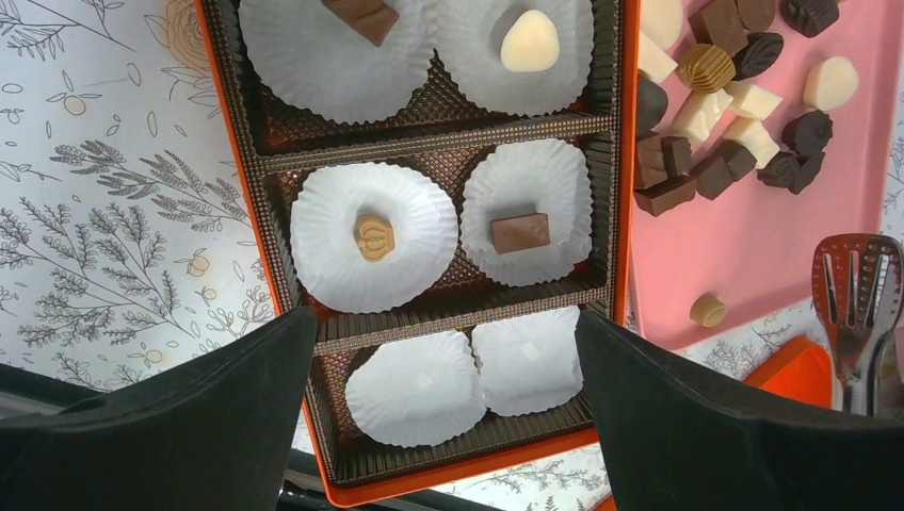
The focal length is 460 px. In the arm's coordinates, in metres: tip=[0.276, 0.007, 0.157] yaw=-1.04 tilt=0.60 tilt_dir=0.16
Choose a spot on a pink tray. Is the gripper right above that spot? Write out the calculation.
Pink tray: at (729, 245)
Spot straight below the gripper: (394, 221)
Gap right in the picture ≈ 0.259 m
Gap up in the picture ≈ -0.034 m
Picture right, in the arm's axes = (cos(yaw), sin(yaw)) = (cos(-1.04), sin(-1.04)) = (0.506, -0.862)
Picture up, in the arm's axes = (-sin(yaw), cos(yaw)) = (0.862, 0.506)
Move = gap right · picture right + gap up · picture up = 0.259 · (0.506, -0.862) + (-0.034) · (0.862, 0.506) = (0.102, -0.240) m
Goal = tip + move = (0.276, 0.007) + (0.102, -0.240) = (0.378, -0.233) m
Distance to move = √(0.102² + (-0.240)²) = 0.261 m
Lined up (within 0.02 m)? 0.261 ≥ 0.02, so no
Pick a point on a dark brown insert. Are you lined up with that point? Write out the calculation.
Dark brown insert: at (440, 133)
Spot straight below the gripper: (394, 221)
Gap right in the picture ≈ 0.021 m
Gap up in the picture ≈ 0.053 m
Picture right, in the arm's axes = (cos(yaw), sin(yaw)) = (cos(-1.04), sin(-1.04)) = (0.506, -0.862)
Picture up, in the arm's axes = (-sin(yaw), cos(yaw)) = (0.862, 0.506)
Move = gap right · picture right + gap up · picture up = 0.021 · (0.506, -0.862) + 0.053 · (0.862, 0.506) = (0.056, 0.009) m
Goal = tip + move = (0.276, 0.007) + (0.056, 0.009) = (0.332, 0.016) m
Distance to move = √(0.056² + 0.009²) = 0.057 m
Lined up (within 0.02 m)? 0.057 ≥ 0.02, so no
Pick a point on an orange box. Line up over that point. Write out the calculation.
Orange box: at (463, 467)
Spot straight below the gripper: (394, 221)
Gap right in the picture ≈ 0.035 m
Gap up in the picture ≈ -0.161 m
Picture right, in the arm's axes = (cos(yaw), sin(yaw)) = (cos(-1.04), sin(-1.04)) = (0.506, -0.862)
Picture up, in the arm's axes = (-sin(yaw), cos(yaw)) = (0.862, 0.506)
Move = gap right · picture right + gap up · picture up = 0.035 · (0.506, -0.862) + (-0.161) · (0.862, 0.506) = (-0.121, -0.112) m
Goal = tip + move = (0.276, 0.007) + (-0.121, -0.112) = (0.155, -0.105) m
Distance to move = √((-0.121)² + (-0.112)²) = 0.165 m
Lined up to begin with (within 0.02 m)? 0.165 ≥ 0.02, so no
